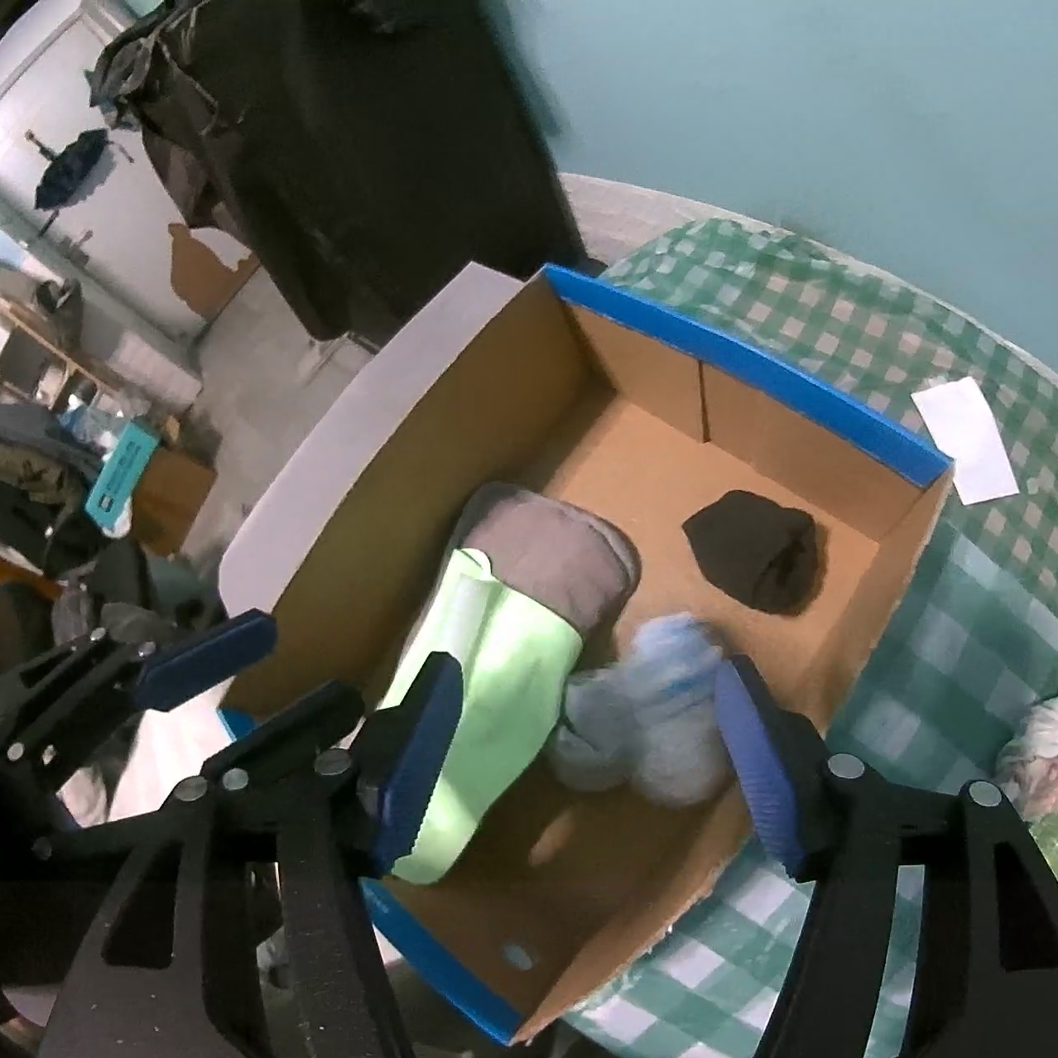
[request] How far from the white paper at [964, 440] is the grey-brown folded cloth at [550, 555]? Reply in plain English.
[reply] My estimate is 636 millimetres.
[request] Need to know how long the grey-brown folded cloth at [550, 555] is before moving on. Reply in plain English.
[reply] I'd guess 113 millimetres.
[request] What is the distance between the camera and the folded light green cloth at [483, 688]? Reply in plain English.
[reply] Around 250 millimetres.
